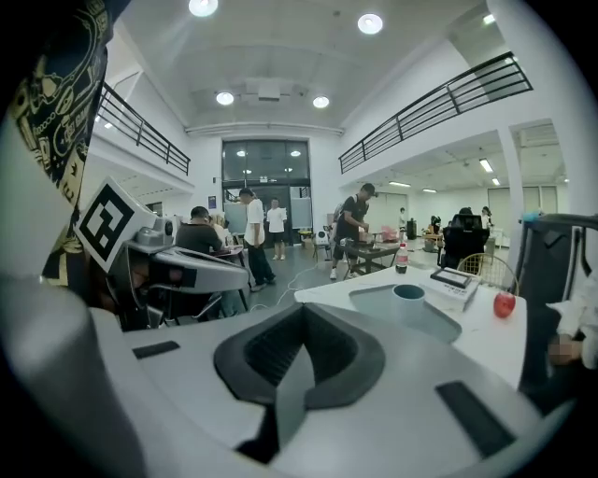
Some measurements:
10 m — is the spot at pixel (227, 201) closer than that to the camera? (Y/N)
Y

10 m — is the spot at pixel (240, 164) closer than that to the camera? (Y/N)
Y

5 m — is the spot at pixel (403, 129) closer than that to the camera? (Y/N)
Y

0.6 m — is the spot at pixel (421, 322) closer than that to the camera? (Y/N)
Y

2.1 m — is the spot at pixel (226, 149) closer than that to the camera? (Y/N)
N

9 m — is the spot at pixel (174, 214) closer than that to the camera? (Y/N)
Y

